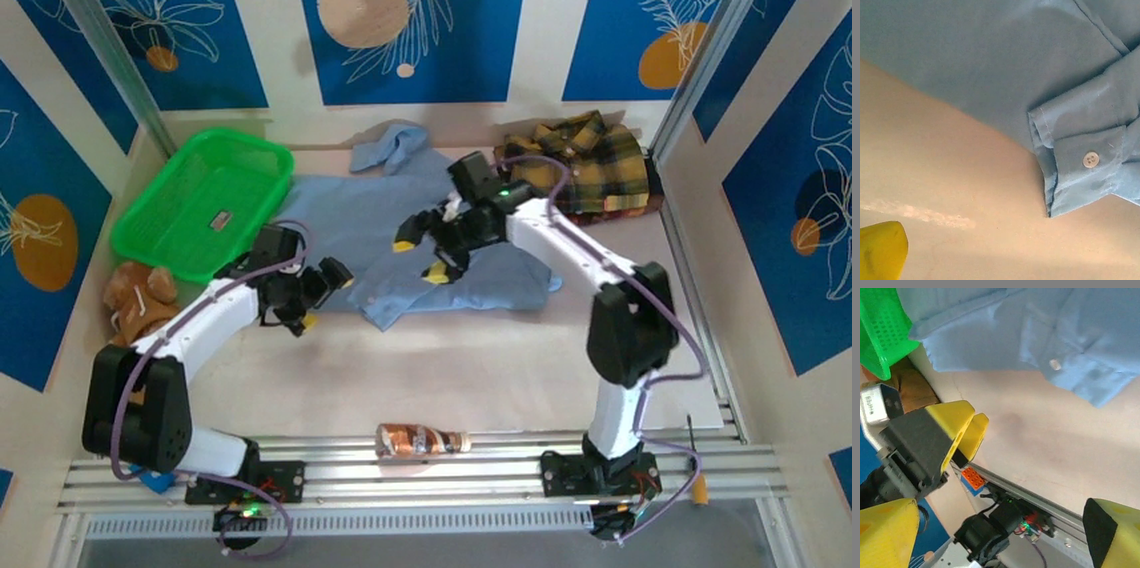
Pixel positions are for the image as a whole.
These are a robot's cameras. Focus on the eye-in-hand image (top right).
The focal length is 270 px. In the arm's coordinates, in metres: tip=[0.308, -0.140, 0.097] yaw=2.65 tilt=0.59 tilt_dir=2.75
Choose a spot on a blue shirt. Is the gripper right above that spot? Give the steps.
Blue shirt: pixel (971, 46)
Where the gripper would land: (962, 153)
Offset right in the picture: about 0.011 m
Offset up in the picture: about 0.058 m
Picture right, in the arm's axes = (cos(yaw), sin(yaw)) = (cos(2.65), sin(2.65)) = (-0.882, 0.472)
Picture up, in the arm's axes = (-sin(yaw), cos(yaw)) = (-0.472, -0.882)
Move = offset right * picture right + offset up * picture up = 0.011 * (-0.882, 0.472) + 0.058 * (-0.472, -0.882) = (-0.037, -0.046) m
Target = tip + move = (0.308, -0.140) + (-0.037, -0.046) = (0.271, -0.186) m
Length of the move = sqrt((-0.037)^2 + (-0.046)^2) = 0.059 m
Lined up (within 0.02 m)? 0.059 >= 0.02, so no
